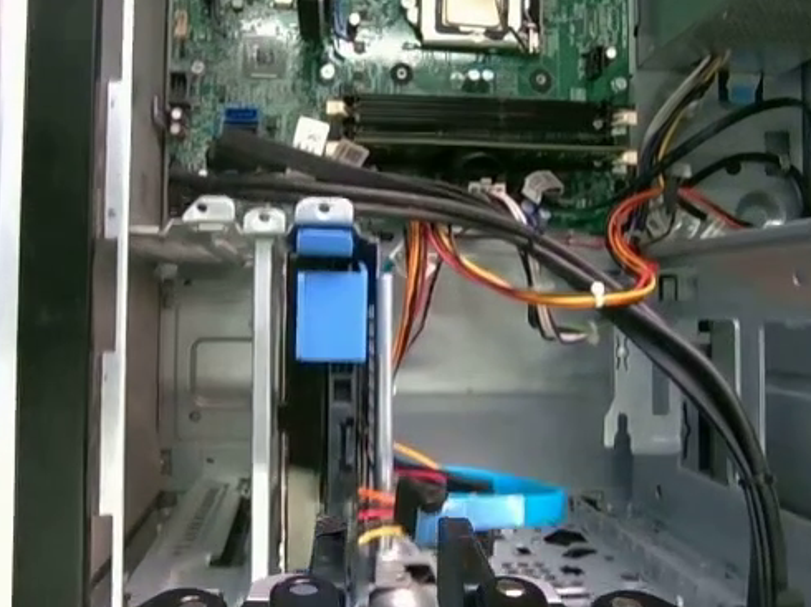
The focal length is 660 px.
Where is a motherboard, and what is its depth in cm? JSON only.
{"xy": [434, 28], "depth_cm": 34.0}
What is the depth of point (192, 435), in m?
0.340
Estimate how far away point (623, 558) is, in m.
0.280
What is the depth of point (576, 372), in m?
0.361
